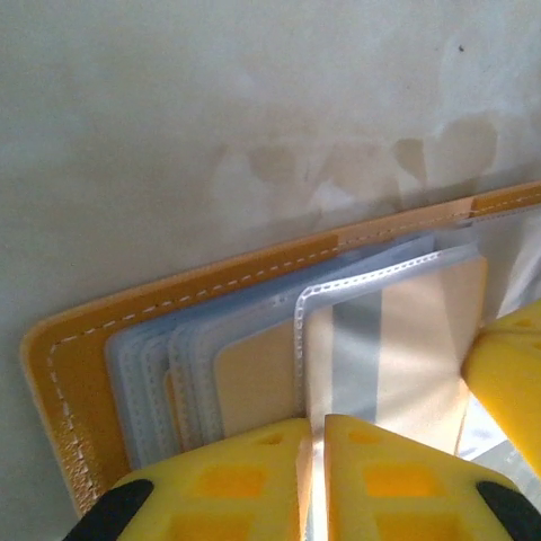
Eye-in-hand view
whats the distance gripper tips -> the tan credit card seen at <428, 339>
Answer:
3.5 cm.
